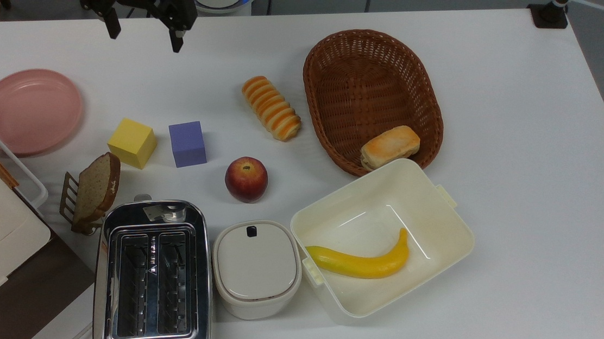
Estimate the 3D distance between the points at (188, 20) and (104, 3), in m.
0.110
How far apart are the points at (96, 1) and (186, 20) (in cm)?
12.9
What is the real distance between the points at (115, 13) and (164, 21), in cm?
8.9
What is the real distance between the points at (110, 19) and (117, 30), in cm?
2.4
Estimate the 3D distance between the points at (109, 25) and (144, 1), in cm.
8.7
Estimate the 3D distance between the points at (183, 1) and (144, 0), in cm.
4.8
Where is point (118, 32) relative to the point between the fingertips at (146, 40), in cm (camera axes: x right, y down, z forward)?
-4.1, -1.2, 0.6
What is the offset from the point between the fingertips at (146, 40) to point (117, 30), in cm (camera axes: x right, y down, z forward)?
-4.1, -1.5, 0.2
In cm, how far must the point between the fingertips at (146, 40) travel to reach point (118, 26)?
4.4
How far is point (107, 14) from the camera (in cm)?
63.7
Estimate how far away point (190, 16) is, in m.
0.610
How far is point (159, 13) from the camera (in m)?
0.596
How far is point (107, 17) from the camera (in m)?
0.637
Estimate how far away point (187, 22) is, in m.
0.600
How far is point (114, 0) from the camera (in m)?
0.599
